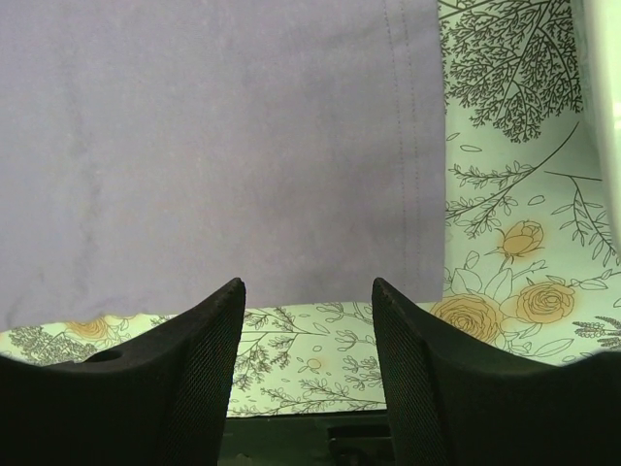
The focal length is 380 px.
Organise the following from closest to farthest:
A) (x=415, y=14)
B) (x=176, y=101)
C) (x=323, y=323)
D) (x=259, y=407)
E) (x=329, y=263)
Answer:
1. (x=415, y=14)
2. (x=176, y=101)
3. (x=329, y=263)
4. (x=323, y=323)
5. (x=259, y=407)

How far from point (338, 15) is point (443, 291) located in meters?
0.142

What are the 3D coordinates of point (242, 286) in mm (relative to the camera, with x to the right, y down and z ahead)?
(-26, 19, 145)

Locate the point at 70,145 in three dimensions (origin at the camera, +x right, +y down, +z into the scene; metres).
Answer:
(-0.133, -0.051, 0.209)

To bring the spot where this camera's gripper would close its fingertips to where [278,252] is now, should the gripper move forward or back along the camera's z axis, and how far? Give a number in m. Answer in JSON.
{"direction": "forward", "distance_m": 0.063}

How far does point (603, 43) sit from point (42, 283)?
1.054 ft

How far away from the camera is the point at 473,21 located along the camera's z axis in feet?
0.478

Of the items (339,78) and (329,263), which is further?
(329,263)

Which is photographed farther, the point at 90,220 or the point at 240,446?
the point at 240,446

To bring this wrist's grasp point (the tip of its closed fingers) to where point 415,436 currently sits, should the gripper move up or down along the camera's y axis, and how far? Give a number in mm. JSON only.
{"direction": "down", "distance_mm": 27}

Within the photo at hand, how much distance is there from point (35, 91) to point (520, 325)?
28.5 cm

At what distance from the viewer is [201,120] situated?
18.7 centimetres

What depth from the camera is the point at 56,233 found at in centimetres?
24.1

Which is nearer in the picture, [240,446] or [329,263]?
[329,263]

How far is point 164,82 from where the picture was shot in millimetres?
182

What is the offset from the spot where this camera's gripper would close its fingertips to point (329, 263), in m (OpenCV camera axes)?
(0.012, -0.005, 0.059)

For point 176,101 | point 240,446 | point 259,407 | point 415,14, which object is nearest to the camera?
point 415,14

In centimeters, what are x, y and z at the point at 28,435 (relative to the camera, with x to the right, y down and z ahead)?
(-3.1, 2.2, 4.2)

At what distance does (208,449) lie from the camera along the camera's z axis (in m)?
0.099

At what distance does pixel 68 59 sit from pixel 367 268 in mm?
184

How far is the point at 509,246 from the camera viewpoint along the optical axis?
0.183 meters

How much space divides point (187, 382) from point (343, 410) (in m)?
0.204

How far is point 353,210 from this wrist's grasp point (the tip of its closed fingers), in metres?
0.058

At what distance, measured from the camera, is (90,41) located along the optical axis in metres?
0.180

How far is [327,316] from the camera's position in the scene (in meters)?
0.226

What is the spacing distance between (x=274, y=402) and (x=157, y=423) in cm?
22.1

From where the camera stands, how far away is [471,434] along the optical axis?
0.197 ft
